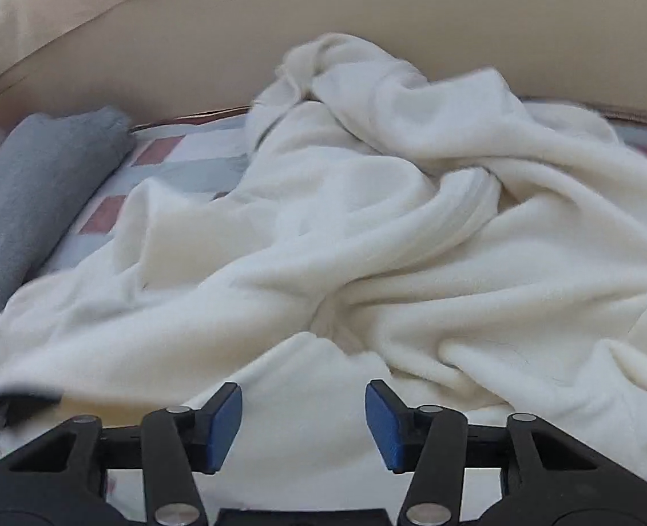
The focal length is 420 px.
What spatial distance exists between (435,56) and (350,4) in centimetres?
11.4

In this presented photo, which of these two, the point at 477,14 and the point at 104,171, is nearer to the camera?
the point at 477,14

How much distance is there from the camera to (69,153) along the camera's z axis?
512 mm

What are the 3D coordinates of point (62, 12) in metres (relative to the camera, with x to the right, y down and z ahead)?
(-0.396, -0.403, 0.490)

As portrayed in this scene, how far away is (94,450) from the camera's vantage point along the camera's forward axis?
2.78 inches

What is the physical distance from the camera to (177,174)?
50.1cm

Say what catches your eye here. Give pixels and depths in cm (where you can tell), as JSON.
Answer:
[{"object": "folded grey cloth", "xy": [16, 208], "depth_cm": 44.6}, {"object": "crumpled cream garment", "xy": [394, 242]}]

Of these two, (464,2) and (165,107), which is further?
(165,107)

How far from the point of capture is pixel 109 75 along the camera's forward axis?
22.43 inches

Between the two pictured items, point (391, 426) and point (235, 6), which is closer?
point (391, 426)

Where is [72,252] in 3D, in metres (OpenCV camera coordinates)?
(-0.315, -0.018, 0.475)

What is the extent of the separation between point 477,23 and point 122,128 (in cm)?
51.9

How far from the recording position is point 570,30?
36.2 centimetres

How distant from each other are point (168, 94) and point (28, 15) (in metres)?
0.312

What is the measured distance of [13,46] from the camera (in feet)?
1.790

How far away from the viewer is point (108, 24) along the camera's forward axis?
1.649ft

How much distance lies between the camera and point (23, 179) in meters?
0.463

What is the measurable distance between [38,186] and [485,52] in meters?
0.578
